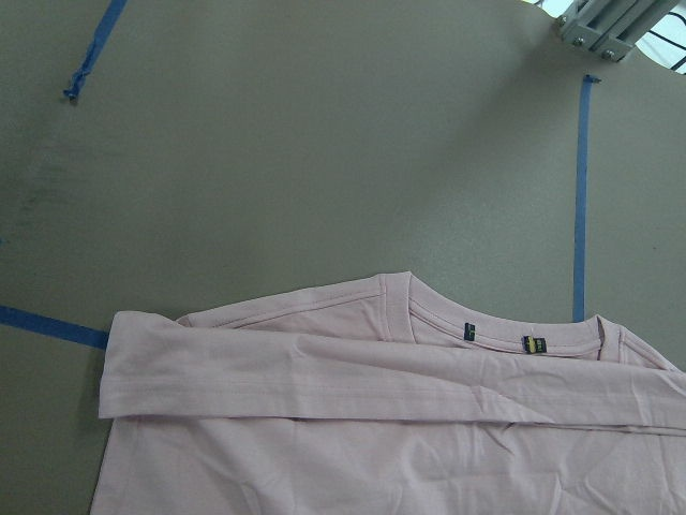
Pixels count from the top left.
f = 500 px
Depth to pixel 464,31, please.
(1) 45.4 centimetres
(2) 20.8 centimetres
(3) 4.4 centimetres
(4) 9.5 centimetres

1

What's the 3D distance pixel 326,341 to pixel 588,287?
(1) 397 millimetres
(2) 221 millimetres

2

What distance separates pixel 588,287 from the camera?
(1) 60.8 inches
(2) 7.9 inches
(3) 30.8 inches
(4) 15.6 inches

4

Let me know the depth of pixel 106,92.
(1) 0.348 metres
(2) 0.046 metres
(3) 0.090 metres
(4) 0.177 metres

1

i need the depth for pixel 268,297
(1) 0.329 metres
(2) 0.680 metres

1

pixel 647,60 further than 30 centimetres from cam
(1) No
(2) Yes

2

